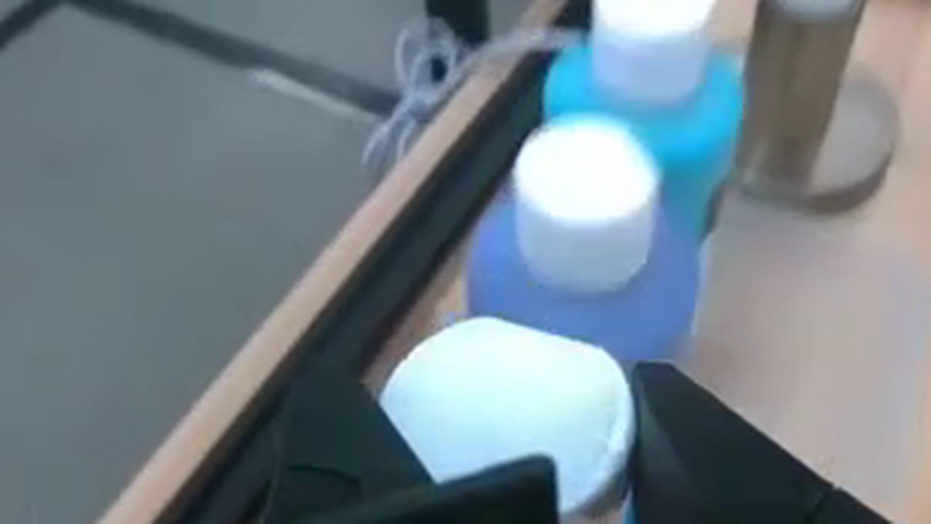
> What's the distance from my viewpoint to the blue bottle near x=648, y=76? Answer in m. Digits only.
0.22
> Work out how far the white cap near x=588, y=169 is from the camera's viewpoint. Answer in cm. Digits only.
18
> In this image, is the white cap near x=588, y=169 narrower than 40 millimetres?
yes
